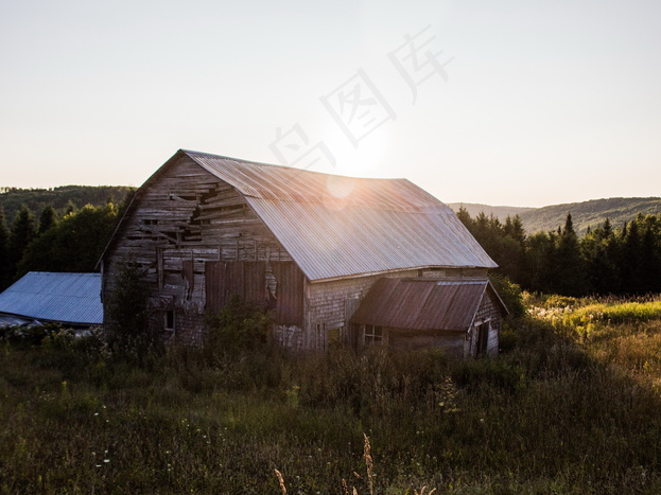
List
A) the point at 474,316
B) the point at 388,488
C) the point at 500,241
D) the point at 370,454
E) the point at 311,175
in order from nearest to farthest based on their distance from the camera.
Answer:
the point at 388,488, the point at 370,454, the point at 474,316, the point at 311,175, the point at 500,241

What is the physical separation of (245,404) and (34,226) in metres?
54.9

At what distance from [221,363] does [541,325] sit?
13.6 meters

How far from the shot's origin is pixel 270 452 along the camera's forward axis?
6400 millimetres

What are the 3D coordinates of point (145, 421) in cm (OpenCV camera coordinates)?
(-297, 280, 784)

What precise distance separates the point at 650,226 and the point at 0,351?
166ft

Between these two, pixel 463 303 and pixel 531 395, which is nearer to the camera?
pixel 531 395

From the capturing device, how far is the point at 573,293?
1665 inches

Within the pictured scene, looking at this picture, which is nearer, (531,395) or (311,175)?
(531,395)

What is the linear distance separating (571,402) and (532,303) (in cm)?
2330

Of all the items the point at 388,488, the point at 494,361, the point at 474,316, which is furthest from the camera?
the point at 474,316

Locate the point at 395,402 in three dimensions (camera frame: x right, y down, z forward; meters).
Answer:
(1.14, 2.73, 8.61)

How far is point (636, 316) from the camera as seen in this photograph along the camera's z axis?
61.6 ft

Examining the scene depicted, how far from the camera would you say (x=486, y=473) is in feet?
20.3

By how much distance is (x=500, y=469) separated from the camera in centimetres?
638

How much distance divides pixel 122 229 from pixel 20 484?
49.9 feet

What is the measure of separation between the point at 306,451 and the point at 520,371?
586 cm

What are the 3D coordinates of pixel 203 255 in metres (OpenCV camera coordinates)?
(-4.46, 0.30, 17.08)

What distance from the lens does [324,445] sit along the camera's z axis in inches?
262

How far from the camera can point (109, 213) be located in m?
48.5

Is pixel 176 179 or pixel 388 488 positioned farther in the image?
pixel 176 179

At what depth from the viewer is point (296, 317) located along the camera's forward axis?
14.8m

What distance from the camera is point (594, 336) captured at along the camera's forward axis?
52.5ft
